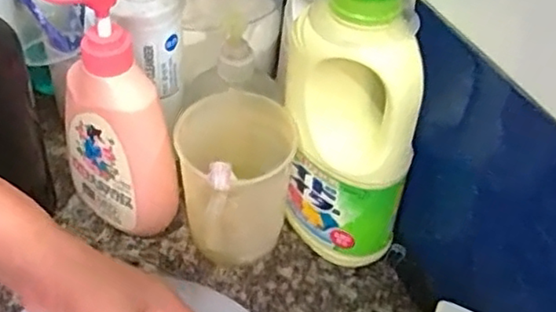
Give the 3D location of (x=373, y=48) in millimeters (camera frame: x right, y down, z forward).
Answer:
(59, -67, 386)

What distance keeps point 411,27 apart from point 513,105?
0.276 feet

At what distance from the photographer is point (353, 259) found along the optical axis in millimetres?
497

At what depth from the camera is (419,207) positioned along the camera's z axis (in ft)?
1.536

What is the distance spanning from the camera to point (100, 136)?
44.1cm

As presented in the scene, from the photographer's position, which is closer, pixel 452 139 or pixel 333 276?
pixel 452 139

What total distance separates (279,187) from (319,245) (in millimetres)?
85

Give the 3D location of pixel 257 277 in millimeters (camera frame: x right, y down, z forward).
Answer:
(-17, 93, 497)

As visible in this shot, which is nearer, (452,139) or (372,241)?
(452,139)

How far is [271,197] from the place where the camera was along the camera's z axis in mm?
444

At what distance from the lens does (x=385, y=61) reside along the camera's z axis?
1.272 feet

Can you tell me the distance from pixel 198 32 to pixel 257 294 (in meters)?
0.292

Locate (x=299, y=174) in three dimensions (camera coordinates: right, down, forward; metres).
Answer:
(0.016, 0.013, 0.483)

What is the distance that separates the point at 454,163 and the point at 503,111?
66mm

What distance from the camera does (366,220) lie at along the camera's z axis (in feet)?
1.526

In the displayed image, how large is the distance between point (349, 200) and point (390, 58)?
116 millimetres

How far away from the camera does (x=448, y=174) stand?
0.435 meters

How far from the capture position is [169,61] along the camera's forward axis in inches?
19.24

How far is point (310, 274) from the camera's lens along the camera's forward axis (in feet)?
1.659

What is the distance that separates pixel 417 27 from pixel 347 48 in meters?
0.052
